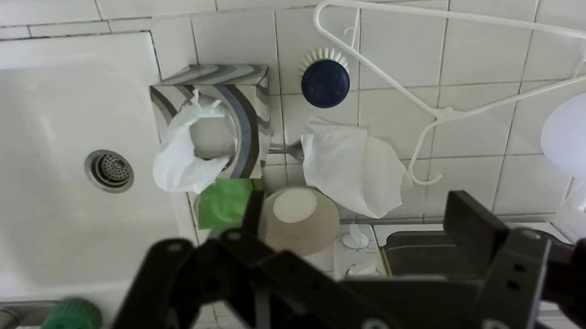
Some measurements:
How much jaw opening does the blue-topped brush require?
5.7 cm
Identify whichever of the blue-topped brush and the white tissue at pixel (176, 155) lies farther from the camera.
the blue-topped brush
How far is the bowl at pixel (300, 228) away from the blue-topped brush at pixel (325, 84)?
25.5 cm
Range to the separate tissue at pixel (353, 165)?
51.9 cm
